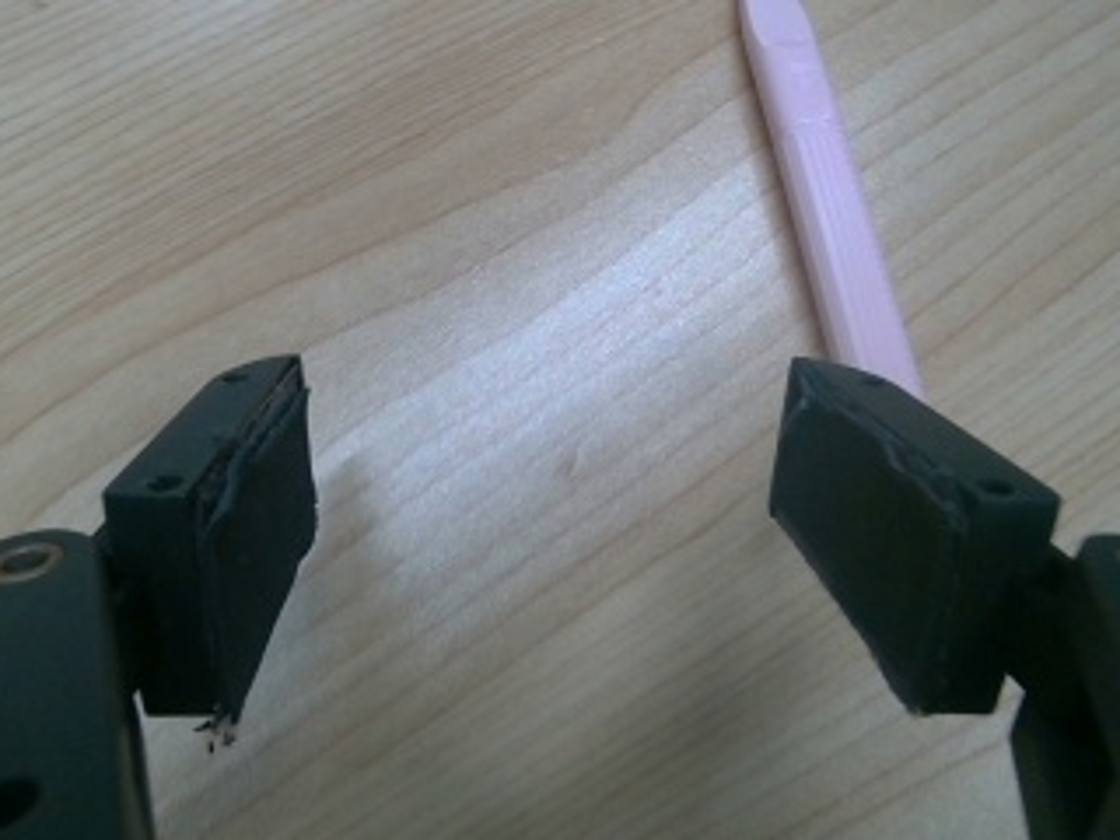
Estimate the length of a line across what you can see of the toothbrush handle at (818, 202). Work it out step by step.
True span ≈ 1.3 cm
Endpoints: (792, 211), (862, 190)
Span in the image = √((862 − 792)² + (211 − 190)²) = 73 px
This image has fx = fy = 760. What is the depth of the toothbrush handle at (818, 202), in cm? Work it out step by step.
Depth = focal length × true span / span in the image = 760 × 1.3 / 73 = 13.5 cm
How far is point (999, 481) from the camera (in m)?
0.071
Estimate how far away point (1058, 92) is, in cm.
14.9
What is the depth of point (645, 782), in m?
0.114
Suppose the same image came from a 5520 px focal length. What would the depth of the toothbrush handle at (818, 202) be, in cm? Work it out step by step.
Depth = focal length × true span / span in the image = 5520 × 1.3 / 73 = 98.3 cm
